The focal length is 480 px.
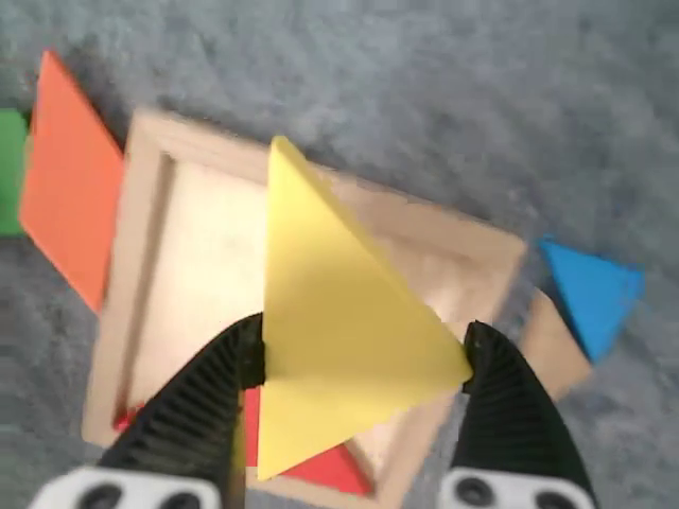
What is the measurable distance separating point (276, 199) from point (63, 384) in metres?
0.135

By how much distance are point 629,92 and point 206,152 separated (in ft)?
0.414

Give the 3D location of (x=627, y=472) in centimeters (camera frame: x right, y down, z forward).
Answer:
(10.8, 8.5, 18.6)

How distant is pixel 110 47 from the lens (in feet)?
0.458

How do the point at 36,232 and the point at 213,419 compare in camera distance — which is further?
the point at 36,232

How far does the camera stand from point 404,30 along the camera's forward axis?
138mm

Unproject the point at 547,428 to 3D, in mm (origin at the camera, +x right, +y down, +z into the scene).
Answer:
(36, 31, 87)

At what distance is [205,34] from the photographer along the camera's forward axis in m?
0.139

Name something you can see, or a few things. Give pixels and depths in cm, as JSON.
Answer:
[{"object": "light blue triangle", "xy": [593, 292], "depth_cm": 15.5}, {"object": "yellow triangle", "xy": [340, 339], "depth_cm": 11.0}, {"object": "tray", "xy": [350, 195], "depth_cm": 14.4}]

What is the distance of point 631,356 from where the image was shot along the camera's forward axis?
17.0cm

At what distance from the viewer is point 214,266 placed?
158mm

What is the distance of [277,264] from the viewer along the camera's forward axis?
10.4cm

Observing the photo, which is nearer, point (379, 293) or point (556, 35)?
point (379, 293)

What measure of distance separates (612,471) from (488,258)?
0.108m

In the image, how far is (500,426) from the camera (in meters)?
0.087

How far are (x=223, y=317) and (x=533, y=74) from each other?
12.4cm

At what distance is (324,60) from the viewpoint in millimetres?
141

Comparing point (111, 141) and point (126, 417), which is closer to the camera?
point (111, 141)
